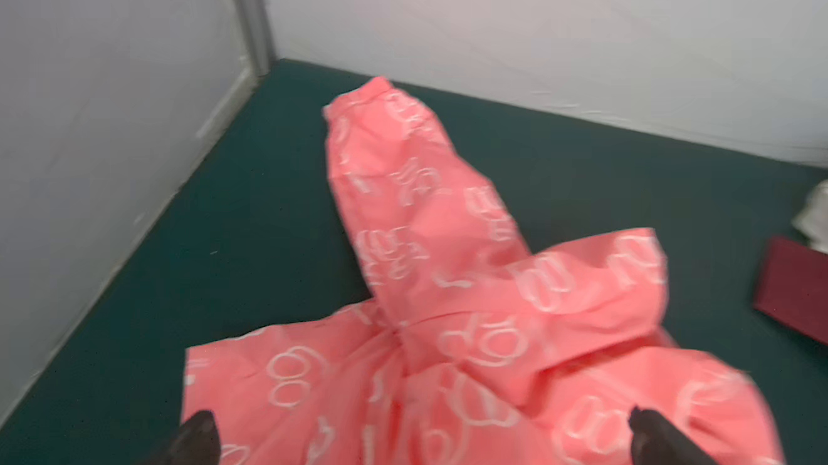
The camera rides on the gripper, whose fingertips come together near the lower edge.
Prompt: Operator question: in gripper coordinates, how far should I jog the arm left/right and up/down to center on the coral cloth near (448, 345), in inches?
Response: The gripper should go 0.6 inches to the right and 3.3 inches down.

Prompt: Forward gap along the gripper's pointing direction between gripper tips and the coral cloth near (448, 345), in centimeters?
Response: 11.8 centimeters more.

